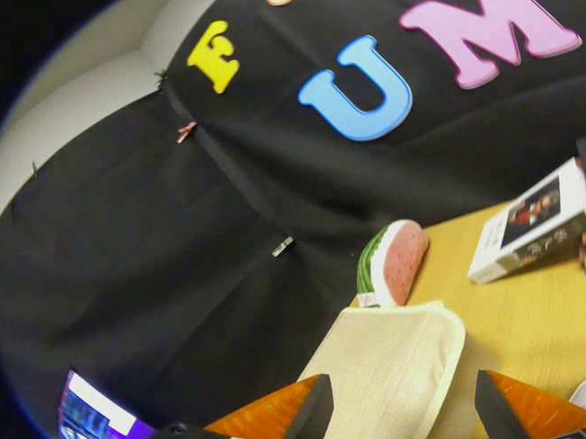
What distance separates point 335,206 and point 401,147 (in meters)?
0.359

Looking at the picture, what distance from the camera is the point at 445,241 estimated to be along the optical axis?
681 mm

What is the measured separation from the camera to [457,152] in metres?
0.660

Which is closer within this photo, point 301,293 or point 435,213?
point 435,213

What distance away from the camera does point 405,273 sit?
23.75 inches

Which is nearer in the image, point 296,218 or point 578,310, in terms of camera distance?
point 578,310

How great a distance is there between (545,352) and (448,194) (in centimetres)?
59.3

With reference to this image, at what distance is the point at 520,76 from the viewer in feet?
1.466

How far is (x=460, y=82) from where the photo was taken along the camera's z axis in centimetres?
55.3

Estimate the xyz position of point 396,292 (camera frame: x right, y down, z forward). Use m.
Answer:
(0.217, 0.180, 0.579)

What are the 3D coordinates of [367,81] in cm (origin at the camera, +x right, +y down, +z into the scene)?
(15.9, -43.3, 70.2)

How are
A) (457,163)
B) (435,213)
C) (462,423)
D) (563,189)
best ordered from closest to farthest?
(462,423), (563,189), (457,163), (435,213)

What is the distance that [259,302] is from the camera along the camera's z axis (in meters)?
1.100

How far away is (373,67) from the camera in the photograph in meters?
0.666

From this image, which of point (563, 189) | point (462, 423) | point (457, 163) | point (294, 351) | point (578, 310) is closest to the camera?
point (462, 423)

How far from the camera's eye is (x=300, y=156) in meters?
0.979

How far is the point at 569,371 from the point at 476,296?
0.259 m

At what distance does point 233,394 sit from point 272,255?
652 mm

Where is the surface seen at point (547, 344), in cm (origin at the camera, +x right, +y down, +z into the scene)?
(32.4, 19.0, 24.2)

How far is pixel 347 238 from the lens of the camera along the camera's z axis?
108.1 cm

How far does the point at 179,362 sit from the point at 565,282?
1.183m

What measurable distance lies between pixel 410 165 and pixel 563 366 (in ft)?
2.283

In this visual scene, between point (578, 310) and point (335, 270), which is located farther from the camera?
point (335, 270)
